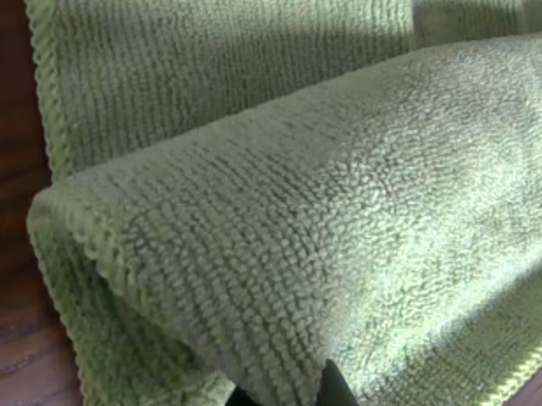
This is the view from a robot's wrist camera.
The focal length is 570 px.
camera range to the spot at [447, 87] (inches): 5.4
direct distance the spot at [146, 2]–the spot at [447, 87] (inches): 2.9
depth order the spot at [146, 2] vs the spot at [125, 398] - farther: spot at [146, 2]
shallower of the spot at [386, 4] and the spot at [424, 164]: spot at [424, 164]
